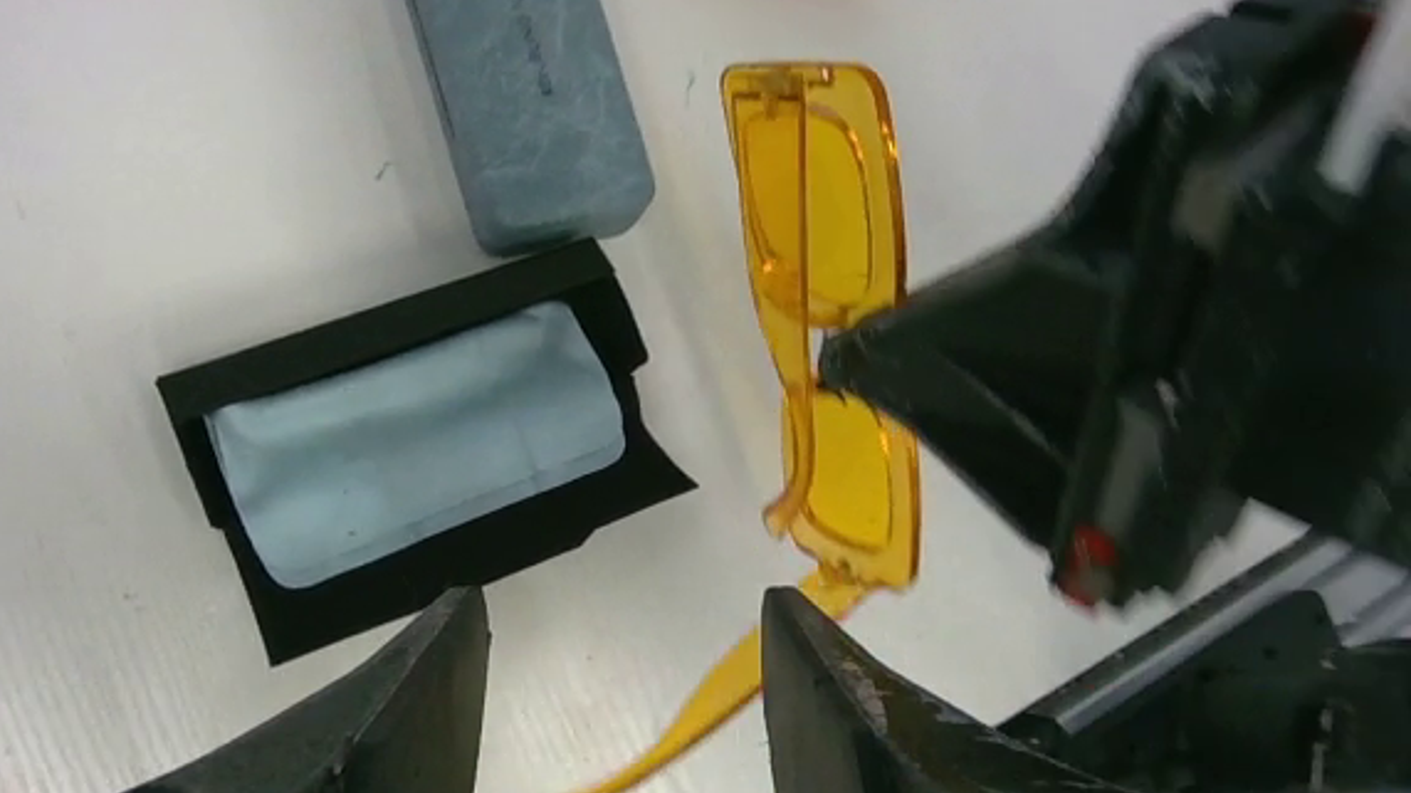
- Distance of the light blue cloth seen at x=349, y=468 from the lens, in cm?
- 33.3 centimetres.
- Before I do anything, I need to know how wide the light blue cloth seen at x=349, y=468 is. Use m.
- 0.063 metres.
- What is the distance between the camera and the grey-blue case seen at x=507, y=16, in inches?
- 13.8 inches.
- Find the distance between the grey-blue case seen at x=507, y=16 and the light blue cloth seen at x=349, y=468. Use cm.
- 17.4 centimetres.
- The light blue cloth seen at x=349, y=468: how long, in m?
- 0.139 metres.
